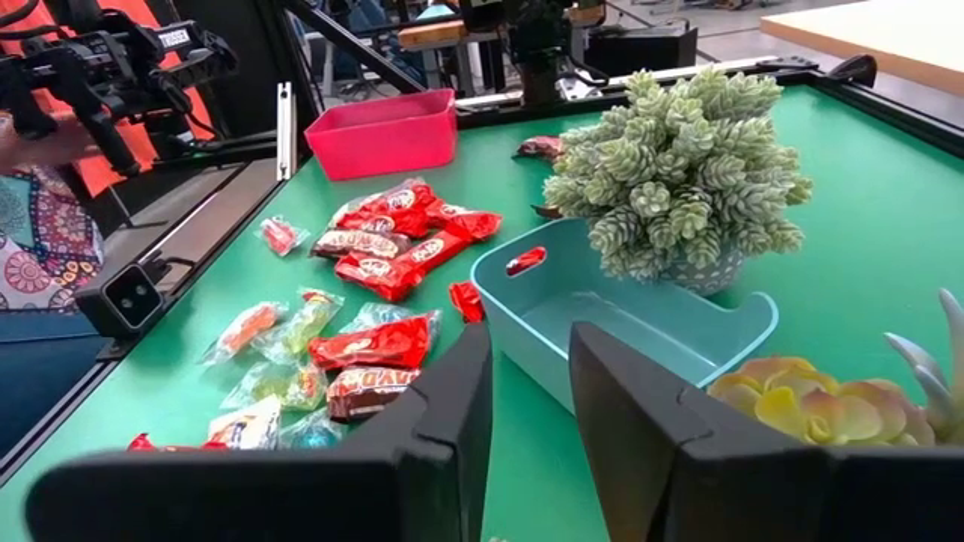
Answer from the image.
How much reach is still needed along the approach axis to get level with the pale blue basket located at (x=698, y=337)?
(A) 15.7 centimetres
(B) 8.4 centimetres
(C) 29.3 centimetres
A
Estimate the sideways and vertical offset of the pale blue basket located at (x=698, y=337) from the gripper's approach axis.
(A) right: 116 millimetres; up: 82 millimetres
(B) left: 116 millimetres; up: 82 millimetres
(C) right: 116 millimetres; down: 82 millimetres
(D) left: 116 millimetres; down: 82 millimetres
C
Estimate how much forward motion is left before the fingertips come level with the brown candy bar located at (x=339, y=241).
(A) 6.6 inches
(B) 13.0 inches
B
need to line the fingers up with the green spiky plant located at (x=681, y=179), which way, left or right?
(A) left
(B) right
B
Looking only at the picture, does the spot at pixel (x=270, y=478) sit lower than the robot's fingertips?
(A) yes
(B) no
A
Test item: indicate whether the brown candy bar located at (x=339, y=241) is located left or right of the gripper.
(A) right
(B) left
B
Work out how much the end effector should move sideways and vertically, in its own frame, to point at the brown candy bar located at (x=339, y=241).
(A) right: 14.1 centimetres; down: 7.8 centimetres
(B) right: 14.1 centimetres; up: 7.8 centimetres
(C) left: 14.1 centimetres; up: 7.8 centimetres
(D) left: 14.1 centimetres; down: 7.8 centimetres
D
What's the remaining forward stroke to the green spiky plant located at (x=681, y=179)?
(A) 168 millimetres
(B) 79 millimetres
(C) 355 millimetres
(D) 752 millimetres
A
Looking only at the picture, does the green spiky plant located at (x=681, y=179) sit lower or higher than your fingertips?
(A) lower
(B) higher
B
